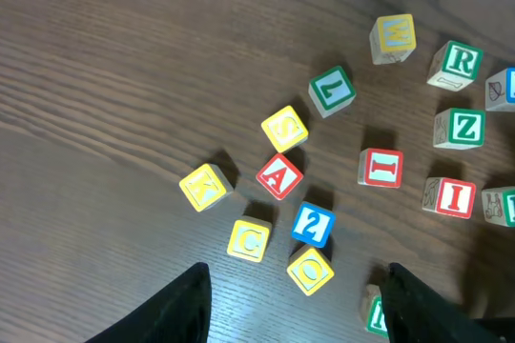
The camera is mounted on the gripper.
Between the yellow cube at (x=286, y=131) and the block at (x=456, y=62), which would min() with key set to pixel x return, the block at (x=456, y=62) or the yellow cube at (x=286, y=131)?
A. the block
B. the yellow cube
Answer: B
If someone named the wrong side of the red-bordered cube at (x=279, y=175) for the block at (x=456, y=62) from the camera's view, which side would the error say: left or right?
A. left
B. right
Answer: A
